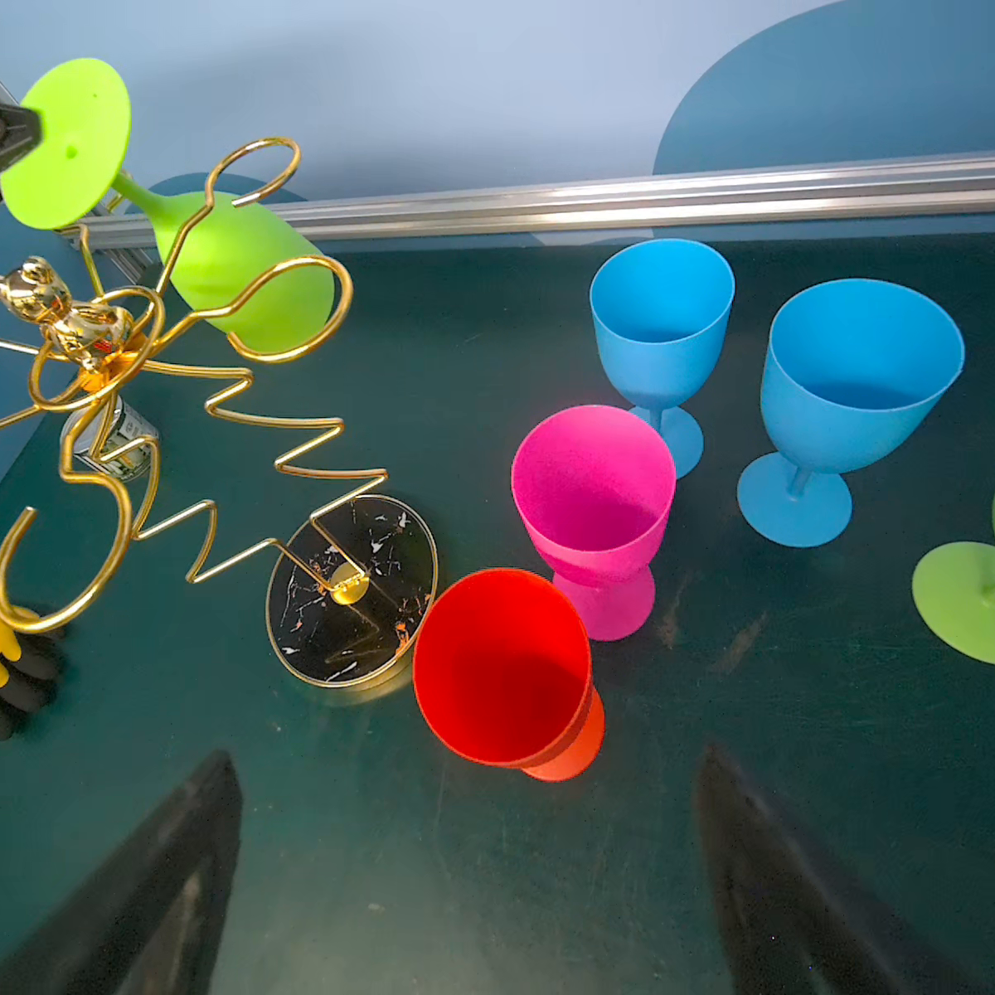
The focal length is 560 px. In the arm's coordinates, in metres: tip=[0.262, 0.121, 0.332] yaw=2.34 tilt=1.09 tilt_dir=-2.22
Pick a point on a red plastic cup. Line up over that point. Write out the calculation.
Red plastic cup: at (502, 668)
Going straight down, the gripper lands at: (590, 837)
Gap right in the picture: about -0.032 m
Gap up in the picture: about 0.077 m
Picture right, in the arm's axes = (cos(yaw), sin(yaw)) = (cos(2.34), sin(2.34)) = (-0.696, 0.718)
Picture up, in the arm's axes = (-sin(yaw), cos(yaw)) = (-0.718, -0.696)
Move = gap right * picture right + gap up * picture up = -0.032 * (-0.696, 0.718) + 0.077 * (-0.718, -0.696) = (-0.033, -0.077) m
New position = tip + move = (0.262, 0.121) + (-0.033, -0.077) = (0.229, 0.044) m
Length of the move = sqrt((-0.033)^2 + (-0.077)^2) = 0.084 m
Lined up before moving (within 0.02 m)? 0.084 >= 0.02, so no
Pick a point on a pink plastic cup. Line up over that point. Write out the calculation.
Pink plastic cup: at (591, 468)
Going straight down, the gripper lands at: (590, 837)
Gap right in the picture: about 0.035 m
Gap up in the picture: about 0.174 m
Picture right, in the arm's axes = (cos(yaw), sin(yaw)) = (cos(2.34), sin(2.34)) = (-0.696, 0.718)
Picture up, in the arm's axes = (-sin(yaw), cos(yaw)) = (-0.718, -0.696)
Move = gap right * picture right + gap up * picture up = 0.035 * (-0.696, 0.718) + 0.174 * (-0.718, -0.696) = (-0.149, -0.096) m
New position = tip + move = (0.262, 0.121) + (-0.149, -0.096) = (0.113, 0.025) m
Length of the move = sqrt((-0.149)^2 + (-0.096)^2) = 0.177 m
Lined up before moving (within 0.02 m)? 0.177 >= 0.02, so no
